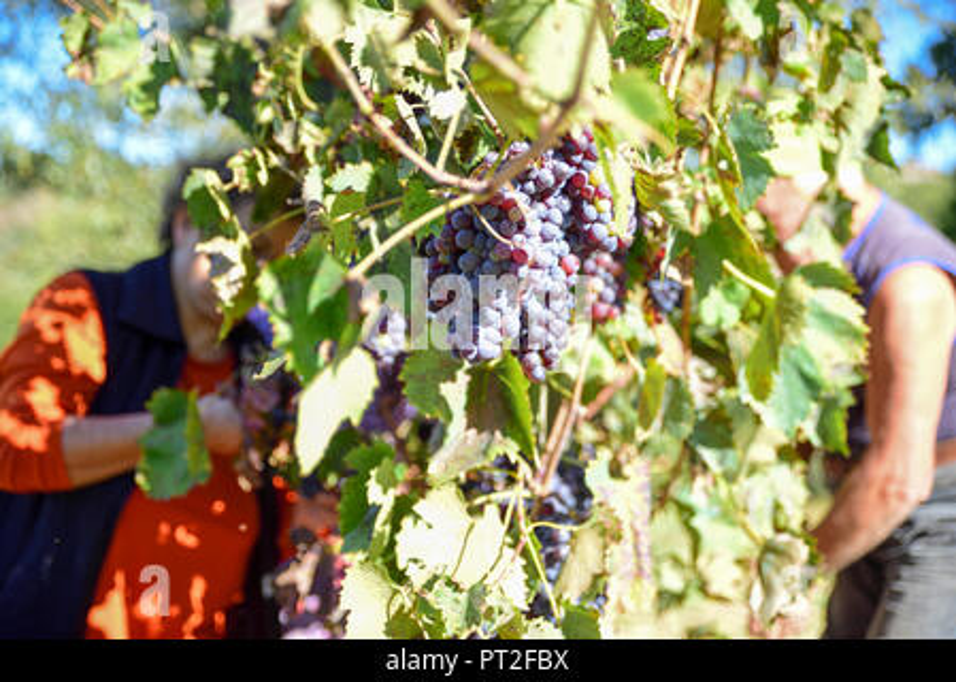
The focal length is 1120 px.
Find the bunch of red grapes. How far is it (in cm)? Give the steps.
Position in the image: (533, 256)
Edges: (471, 361), (592, 135)
Apparent span = √((592 − 471)² + (361 − 135)²) = 256 px
Physical span ≈ 21.0 cm
Depth = focal length × physical span ÷ apparent span = 1120 × 21.0 ÷ 256 = 91.9 cm
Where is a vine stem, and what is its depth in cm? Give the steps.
Position in the image: (390, 131)
Edges: (322, 47), (482, 192)
Apparent span = √((482 − 322)² + (192 − 47)²) = 216 px
Physical span ≈ 14.1 cm
Depth = focal length × physical span ÷ apparent span = 1120 × 14.1 ÷ 216 = 73.1 cm
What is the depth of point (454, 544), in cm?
100.5
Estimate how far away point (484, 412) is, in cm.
100.4
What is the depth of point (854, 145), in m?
1.266
